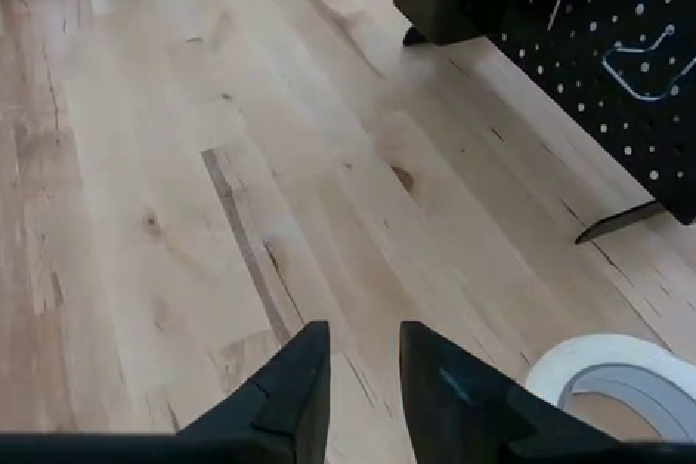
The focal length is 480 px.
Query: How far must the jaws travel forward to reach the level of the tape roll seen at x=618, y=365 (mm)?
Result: around 115 millimetres
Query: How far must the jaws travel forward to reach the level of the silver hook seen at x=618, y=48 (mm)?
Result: around 253 millimetres
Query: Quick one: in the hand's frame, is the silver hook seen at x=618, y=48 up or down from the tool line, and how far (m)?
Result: 0.075 metres up
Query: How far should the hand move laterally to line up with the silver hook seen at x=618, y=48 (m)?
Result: 0.192 metres to the right
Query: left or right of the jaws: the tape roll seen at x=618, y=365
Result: right
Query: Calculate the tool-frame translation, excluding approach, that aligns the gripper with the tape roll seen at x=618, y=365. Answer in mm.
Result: 145 millimetres to the right; 84 millimetres down
